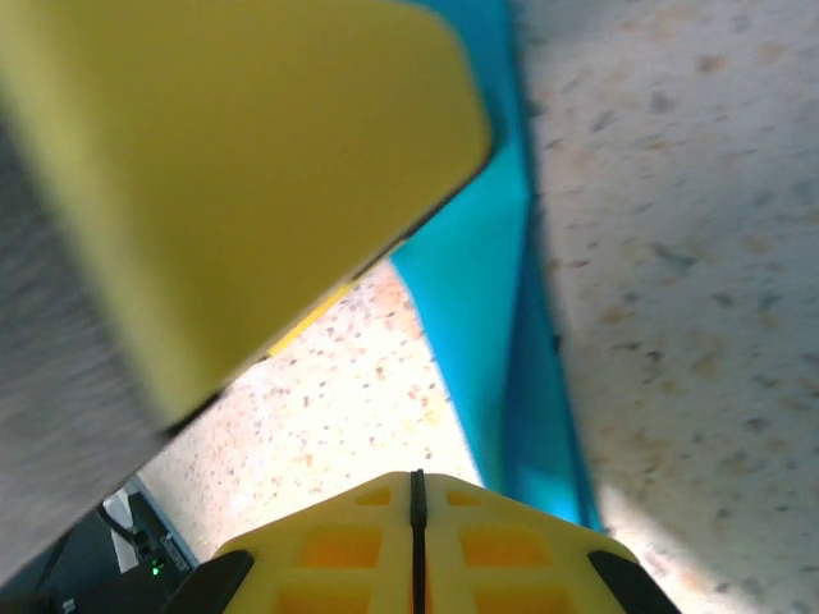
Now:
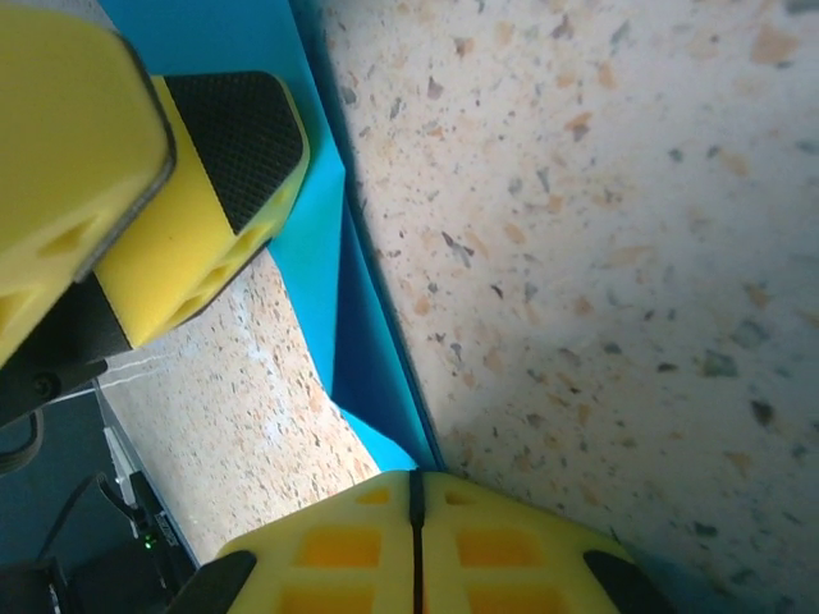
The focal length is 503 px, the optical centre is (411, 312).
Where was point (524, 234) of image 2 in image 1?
[769, 244]
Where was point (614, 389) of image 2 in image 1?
out of view
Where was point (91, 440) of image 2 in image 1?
hidden
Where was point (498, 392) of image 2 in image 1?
[708, 397]
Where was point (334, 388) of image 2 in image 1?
[474, 399]
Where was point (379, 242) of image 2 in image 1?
[558, 252]
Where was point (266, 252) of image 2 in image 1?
[387, 262]
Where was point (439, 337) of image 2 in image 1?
[632, 345]
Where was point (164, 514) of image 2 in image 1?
[170, 537]
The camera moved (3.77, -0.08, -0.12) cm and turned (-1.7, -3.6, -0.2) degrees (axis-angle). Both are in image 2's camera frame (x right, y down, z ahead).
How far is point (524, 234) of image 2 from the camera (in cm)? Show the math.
Match in image 1: (769, 244)
Lens distortion: small
Corrected for the turn = (769, 244) rotated by (1.7, 3.6, 0.2) degrees = (821, 226)
Parallax in x = 821 - 524 = 297 px
Pixels from centre = 821 - 411 = 410 px
Depth = (focal length * move right - pixels from centre * move ahead) / parallax = (503 * 3.77 - 410 * (-0.12)) / 297 = (1896.31 - (-49.2)) / 297 = 1945.51 / 297 = 6.6 cm
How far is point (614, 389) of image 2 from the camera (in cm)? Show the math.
Match in image 1: out of view, so can't triangulate
Depth by eye: about 6.0 cm
